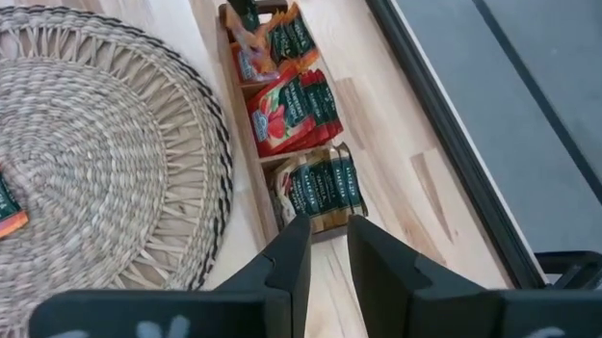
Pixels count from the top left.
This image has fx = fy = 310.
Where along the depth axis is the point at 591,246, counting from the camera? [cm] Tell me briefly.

Close to 129.8 cm.

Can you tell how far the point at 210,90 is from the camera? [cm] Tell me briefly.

Somewhere near 34.4 cm.

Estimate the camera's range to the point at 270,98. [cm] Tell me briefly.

I'd estimate 30.2 cm.

